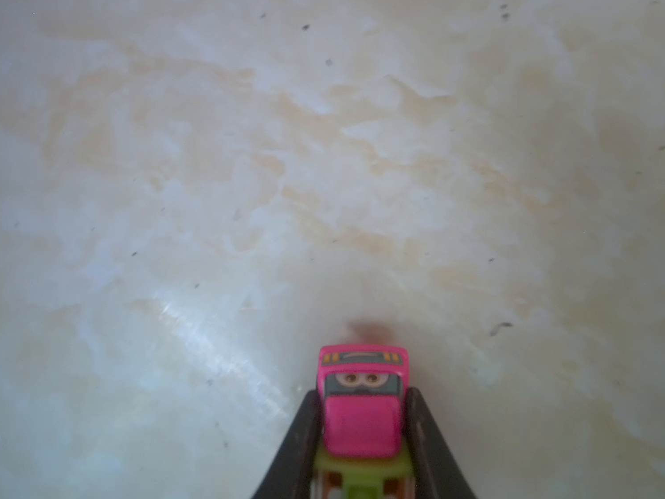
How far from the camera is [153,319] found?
124 mm

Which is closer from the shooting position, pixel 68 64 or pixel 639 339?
pixel 639 339

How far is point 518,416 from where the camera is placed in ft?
0.359

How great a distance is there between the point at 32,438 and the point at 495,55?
0.747 feet

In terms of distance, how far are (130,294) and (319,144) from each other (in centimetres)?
9.2

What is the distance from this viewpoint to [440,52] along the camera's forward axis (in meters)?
0.112

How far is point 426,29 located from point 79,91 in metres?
0.142

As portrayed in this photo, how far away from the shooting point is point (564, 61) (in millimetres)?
107

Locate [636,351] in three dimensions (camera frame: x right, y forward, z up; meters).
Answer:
(0.117, 0.105, -0.037)

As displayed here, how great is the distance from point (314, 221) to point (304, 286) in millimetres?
24

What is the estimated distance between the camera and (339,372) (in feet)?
0.294

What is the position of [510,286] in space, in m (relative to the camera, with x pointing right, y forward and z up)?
(0.069, 0.110, -0.013)

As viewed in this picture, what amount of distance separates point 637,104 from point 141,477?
0.236 m

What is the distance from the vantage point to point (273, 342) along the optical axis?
0.119 meters

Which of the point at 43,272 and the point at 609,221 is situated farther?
the point at 43,272

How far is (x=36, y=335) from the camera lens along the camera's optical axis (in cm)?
12.9

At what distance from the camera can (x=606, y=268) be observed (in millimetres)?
106

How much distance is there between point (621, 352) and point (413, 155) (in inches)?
4.20

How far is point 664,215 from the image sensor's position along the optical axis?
10.3 centimetres

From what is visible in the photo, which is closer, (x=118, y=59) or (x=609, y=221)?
(x=609, y=221)

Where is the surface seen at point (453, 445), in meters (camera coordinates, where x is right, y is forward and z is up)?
(0.047, 0.112, -0.069)
